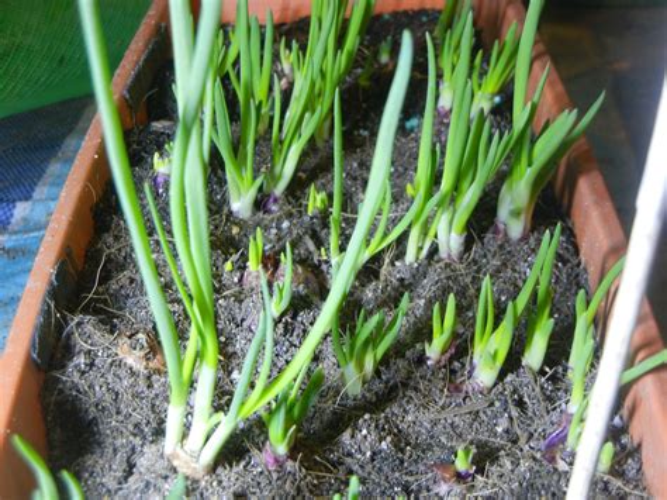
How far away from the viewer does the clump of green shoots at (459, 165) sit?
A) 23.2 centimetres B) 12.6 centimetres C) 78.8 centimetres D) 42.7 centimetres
C) 78.8 centimetres
